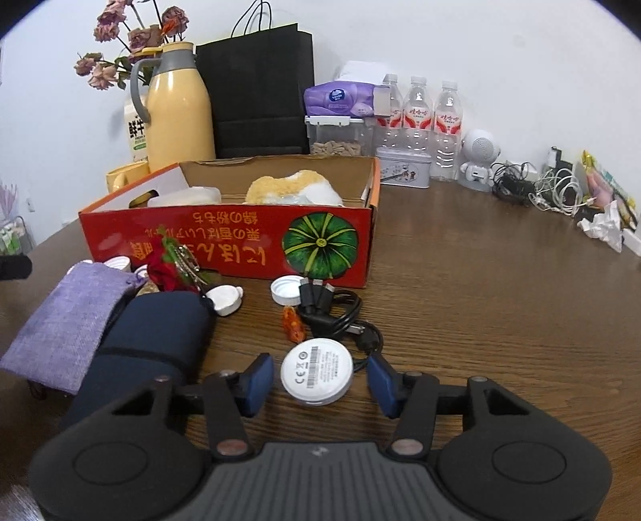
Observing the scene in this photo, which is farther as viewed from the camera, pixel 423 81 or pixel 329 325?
pixel 423 81

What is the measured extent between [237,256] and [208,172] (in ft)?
0.898

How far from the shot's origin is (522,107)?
1.513 feet

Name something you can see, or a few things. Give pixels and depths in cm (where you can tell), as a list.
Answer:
- white round disc (317, 376): 15.1 cm
- black cable (333, 311)

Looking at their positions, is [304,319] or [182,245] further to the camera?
[182,245]

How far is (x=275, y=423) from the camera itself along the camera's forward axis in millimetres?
148

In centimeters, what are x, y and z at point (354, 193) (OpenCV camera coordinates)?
(4.9, -14.0, 42.2)

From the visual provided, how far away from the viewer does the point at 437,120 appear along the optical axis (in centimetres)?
50.5

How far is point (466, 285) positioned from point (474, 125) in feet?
1.620

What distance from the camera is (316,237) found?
0.736 ft

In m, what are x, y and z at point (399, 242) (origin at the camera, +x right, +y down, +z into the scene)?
(0.087, -0.053, 0.324)

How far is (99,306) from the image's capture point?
18.3 centimetres

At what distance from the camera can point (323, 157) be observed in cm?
39.8

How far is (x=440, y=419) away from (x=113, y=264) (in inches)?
12.72

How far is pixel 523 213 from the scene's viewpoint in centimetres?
44.3

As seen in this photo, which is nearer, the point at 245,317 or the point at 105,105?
the point at 245,317

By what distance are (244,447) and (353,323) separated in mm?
149

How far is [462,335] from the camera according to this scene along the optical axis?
7.86 inches
